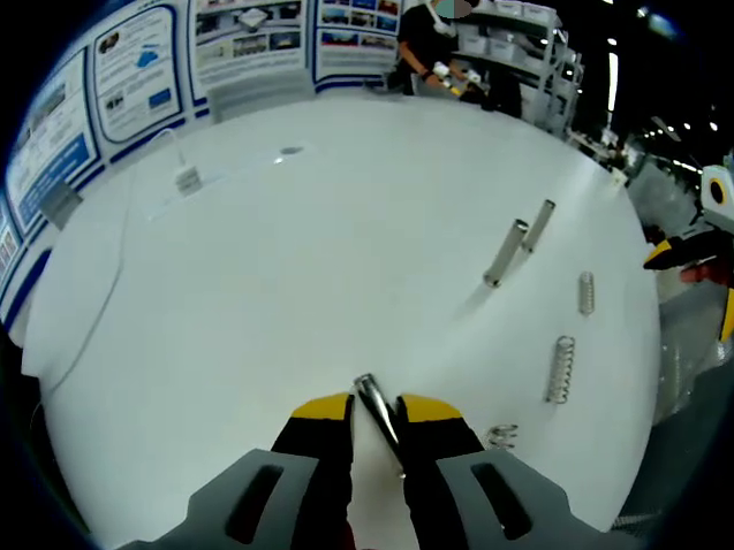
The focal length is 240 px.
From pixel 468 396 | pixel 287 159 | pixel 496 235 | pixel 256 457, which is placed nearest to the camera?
pixel 256 457

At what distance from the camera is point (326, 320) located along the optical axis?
0.15 m

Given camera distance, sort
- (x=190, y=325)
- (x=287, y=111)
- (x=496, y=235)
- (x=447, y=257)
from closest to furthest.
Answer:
(x=190, y=325) < (x=447, y=257) < (x=496, y=235) < (x=287, y=111)

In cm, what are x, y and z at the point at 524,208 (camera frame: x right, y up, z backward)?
(20.4, 8.8, -26.3)

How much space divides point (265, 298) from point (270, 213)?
0.10 metres

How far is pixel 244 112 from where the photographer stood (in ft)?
2.17

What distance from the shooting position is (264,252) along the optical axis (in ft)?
0.62

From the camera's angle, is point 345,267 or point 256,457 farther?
point 345,267

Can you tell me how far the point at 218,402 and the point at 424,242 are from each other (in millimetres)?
194

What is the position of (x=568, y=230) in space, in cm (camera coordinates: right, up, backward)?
(27.0, 6.2, -24.3)

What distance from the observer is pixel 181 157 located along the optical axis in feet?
0.77

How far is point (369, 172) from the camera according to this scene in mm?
290

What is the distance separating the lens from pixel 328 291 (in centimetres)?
16.5

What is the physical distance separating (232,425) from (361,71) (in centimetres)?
255.7

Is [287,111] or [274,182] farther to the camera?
[287,111]

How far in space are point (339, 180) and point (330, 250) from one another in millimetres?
122

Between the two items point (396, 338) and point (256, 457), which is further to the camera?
point (396, 338)

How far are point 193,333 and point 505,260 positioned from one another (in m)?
0.23

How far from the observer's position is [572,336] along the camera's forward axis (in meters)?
0.14

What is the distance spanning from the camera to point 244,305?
15.4 centimetres

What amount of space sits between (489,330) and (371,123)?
19.91 inches

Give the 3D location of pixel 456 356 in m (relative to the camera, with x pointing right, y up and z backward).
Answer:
(0.054, -0.049, -0.136)

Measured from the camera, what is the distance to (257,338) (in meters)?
0.14
